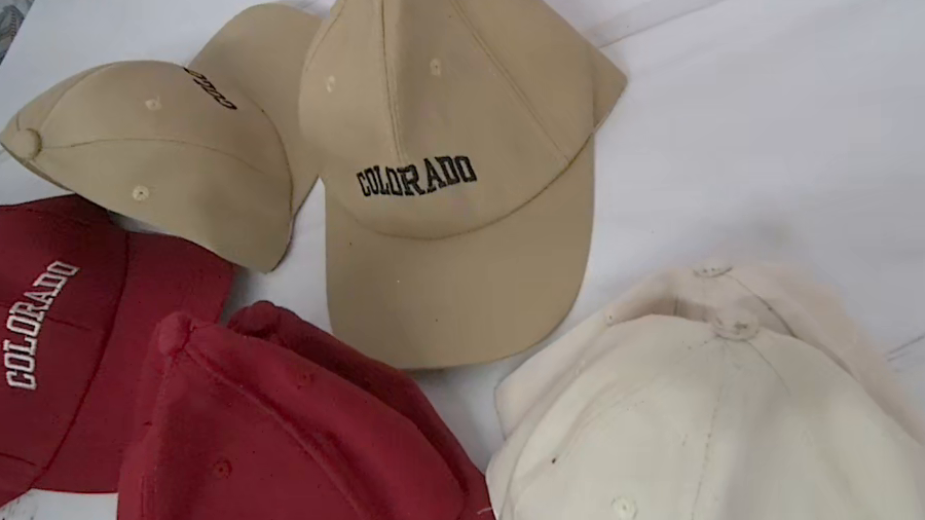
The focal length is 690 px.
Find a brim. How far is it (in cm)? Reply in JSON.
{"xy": [452, 300], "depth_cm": 39.3}
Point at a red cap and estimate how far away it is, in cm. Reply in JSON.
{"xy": [295, 506], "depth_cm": 28.7}
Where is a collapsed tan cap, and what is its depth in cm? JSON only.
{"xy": [172, 142], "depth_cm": 40.7}
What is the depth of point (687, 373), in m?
0.237
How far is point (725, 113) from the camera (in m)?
0.402
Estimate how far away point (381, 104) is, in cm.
36.0
